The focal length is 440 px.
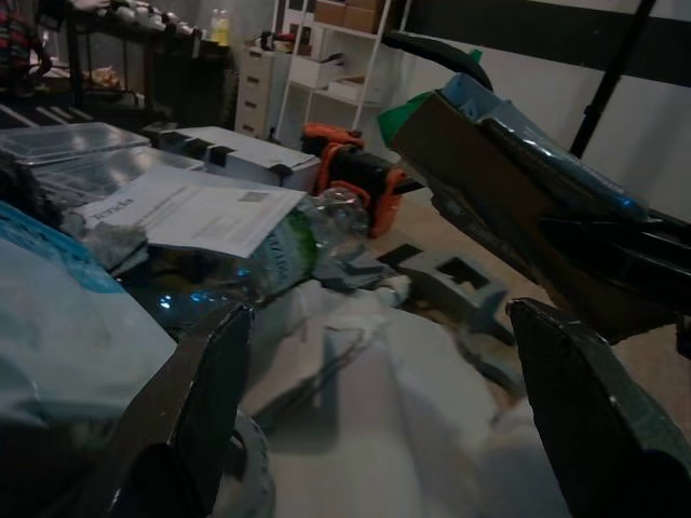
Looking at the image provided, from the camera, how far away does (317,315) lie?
0.961 feet

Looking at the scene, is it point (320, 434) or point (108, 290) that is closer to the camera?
point (108, 290)

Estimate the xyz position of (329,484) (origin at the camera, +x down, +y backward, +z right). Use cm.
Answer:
(10.4, -19.8, -0.9)

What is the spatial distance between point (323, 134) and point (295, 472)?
44.4 cm

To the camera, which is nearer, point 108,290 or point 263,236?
point 108,290

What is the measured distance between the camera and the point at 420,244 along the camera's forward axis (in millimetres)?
539

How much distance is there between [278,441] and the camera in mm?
217

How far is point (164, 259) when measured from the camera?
261 millimetres

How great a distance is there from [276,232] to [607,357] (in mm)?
249

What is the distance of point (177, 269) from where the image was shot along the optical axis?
260mm

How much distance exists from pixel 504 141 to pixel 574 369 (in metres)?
0.134

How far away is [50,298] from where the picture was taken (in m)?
0.147

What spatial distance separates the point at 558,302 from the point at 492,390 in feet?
0.381

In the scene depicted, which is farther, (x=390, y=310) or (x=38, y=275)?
(x=390, y=310)

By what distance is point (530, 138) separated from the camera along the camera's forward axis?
0.609ft

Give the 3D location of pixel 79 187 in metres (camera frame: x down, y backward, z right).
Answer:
(-0.061, -0.372, -0.233)

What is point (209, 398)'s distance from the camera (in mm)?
77
